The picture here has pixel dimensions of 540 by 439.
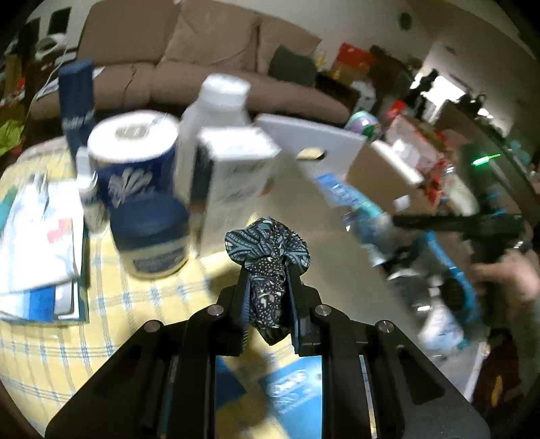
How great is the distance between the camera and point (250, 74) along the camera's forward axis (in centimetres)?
106.1

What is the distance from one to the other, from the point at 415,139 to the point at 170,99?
890 mm

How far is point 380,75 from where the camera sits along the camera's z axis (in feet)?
5.507

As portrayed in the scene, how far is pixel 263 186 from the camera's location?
0.591 feet

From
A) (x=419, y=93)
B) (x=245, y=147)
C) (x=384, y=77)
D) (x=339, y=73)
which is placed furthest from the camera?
(x=419, y=93)

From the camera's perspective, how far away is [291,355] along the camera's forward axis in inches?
6.74

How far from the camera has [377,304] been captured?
13.3cm

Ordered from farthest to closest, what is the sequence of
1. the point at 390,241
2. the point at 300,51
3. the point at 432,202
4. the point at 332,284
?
the point at 300,51, the point at 432,202, the point at 390,241, the point at 332,284

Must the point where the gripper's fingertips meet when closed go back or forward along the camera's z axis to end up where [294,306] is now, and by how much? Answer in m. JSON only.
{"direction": "back", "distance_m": 0.051}

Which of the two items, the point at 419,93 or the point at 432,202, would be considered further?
the point at 419,93

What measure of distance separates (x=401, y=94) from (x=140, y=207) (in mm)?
2977

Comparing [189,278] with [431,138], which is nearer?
[189,278]

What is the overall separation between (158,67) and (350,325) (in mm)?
1190

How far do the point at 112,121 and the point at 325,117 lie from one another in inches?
49.04

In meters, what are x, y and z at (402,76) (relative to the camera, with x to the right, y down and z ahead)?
(1.582, -1.672, 1.647)

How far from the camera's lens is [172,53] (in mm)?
819

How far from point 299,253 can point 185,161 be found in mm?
136

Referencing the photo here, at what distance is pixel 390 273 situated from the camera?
0.220 m

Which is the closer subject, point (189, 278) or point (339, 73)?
point (189, 278)

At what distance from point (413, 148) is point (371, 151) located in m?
0.202

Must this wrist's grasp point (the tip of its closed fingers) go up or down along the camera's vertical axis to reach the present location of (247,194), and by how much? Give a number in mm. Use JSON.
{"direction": "up", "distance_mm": 55}

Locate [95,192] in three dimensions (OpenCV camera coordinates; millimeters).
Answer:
(-162, -24, 144)

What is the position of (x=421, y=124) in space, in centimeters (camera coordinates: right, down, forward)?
(50.2, -30.6, 49.5)

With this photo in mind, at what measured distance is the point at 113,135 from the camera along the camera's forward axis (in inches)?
5.96

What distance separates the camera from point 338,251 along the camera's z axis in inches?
6.48

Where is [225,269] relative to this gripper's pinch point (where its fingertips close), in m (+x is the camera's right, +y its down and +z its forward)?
(-0.045, 0.021, 0.084)

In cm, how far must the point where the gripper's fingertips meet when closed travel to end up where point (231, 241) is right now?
3.2
